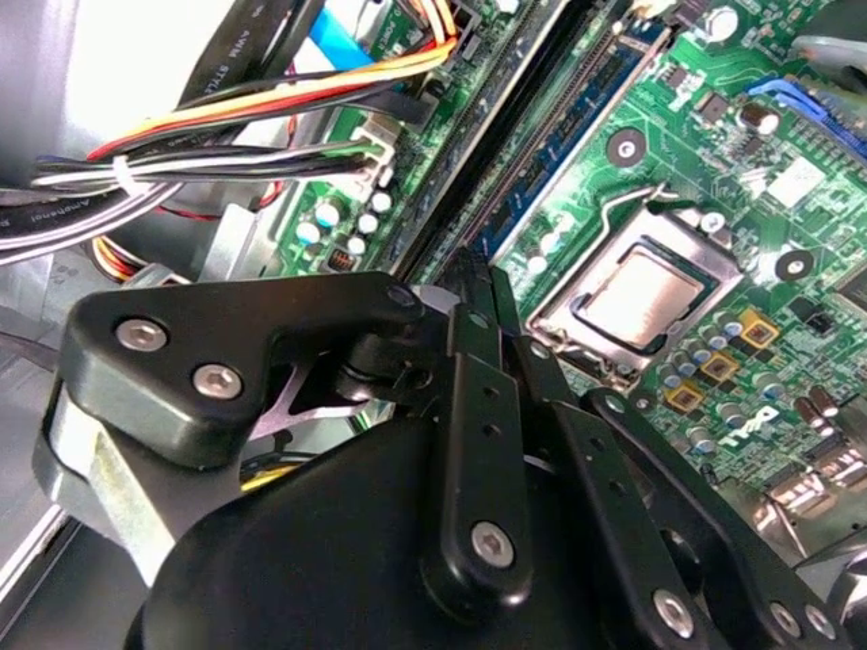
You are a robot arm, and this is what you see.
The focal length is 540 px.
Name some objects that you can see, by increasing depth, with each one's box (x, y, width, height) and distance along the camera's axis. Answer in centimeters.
- black ribbon cable: [0, 0, 308, 238]; 10.9 cm
- black ribbon cable: [261, 0, 64, 77]; 11.2 cm
- multicolored power cable: [88, 0, 369, 160]; 11.5 cm
- blue cable: [310, 8, 64, 64]; 11.8 cm
- green motherboard: [280, 0, 587, 521]; 17.2 cm

